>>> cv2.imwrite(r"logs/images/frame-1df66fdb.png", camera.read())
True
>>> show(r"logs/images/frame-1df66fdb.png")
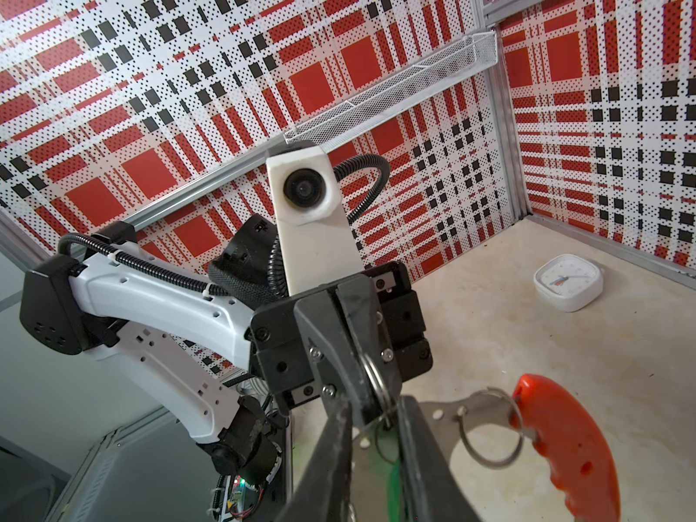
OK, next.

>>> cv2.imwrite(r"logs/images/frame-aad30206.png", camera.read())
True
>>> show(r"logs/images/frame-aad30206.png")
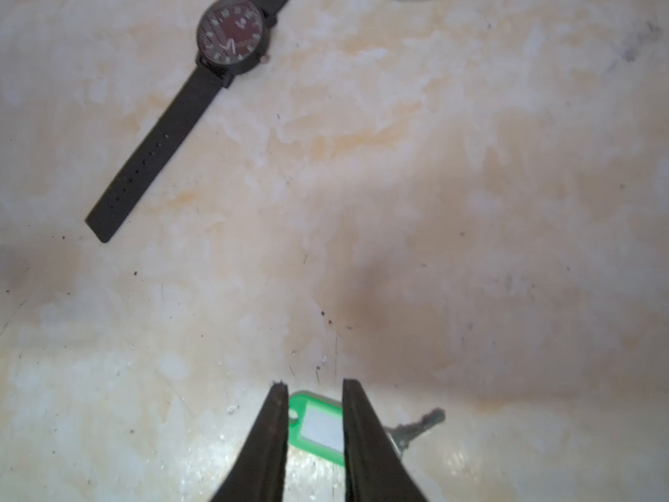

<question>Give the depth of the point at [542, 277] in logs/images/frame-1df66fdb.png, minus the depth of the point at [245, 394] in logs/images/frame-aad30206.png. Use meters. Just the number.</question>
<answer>0.386</answer>
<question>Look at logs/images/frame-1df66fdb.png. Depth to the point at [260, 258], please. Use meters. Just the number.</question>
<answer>0.246</answer>
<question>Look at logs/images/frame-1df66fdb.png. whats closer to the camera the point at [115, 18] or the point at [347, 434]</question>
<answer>point at [347, 434]</answer>
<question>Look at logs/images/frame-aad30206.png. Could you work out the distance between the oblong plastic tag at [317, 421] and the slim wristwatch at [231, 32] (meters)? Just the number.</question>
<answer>0.195</answer>
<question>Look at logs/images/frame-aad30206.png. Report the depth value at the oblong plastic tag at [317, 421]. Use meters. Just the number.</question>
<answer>0.136</answer>
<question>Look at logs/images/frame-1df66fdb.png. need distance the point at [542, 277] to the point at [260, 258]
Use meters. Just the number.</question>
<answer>0.523</answer>
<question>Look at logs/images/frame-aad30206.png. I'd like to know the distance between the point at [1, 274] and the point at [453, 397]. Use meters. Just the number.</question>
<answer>0.263</answer>
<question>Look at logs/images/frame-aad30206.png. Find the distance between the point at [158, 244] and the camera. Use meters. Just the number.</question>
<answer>0.150</answer>
